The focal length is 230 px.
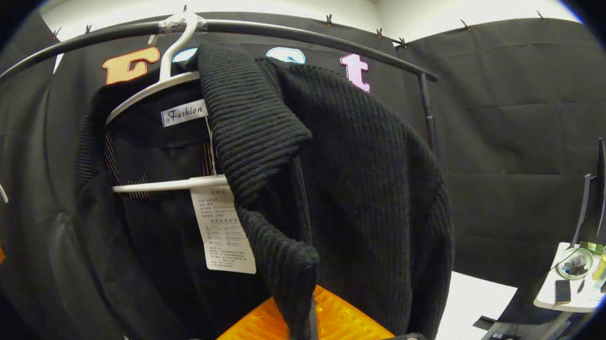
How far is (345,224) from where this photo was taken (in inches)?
5.95

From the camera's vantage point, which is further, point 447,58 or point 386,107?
point 447,58

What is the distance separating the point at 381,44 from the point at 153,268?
1734 mm

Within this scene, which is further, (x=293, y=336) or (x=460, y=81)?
(x=460, y=81)

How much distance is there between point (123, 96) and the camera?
0.174m

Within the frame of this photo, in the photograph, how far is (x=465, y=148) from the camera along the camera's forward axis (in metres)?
1.176

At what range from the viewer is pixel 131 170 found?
19.7 cm

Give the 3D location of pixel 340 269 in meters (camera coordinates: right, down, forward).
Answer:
(0.029, 0.086, 0.158)

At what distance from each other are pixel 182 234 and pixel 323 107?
0.189m

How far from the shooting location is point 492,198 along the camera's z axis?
1.032 m

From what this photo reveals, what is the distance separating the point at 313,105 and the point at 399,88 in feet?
4.772

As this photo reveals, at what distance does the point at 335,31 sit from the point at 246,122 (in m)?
1.422

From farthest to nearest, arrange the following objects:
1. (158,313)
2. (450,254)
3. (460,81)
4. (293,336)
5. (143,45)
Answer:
(460,81) → (143,45) → (158,313) → (450,254) → (293,336)

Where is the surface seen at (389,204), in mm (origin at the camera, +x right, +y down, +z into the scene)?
(57, 26, 141)

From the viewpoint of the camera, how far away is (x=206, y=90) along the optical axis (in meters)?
0.124

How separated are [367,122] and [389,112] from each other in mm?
18

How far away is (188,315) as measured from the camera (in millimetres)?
206

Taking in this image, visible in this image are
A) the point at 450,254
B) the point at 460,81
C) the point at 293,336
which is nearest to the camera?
the point at 293,336

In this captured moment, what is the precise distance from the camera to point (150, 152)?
194 mm

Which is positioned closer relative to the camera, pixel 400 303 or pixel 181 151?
pixel 400 303

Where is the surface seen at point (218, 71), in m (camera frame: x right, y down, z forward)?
(-0.055, -0.074, 0.130)

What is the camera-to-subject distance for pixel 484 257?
102.6 cm

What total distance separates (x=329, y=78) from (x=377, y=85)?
1.281 m
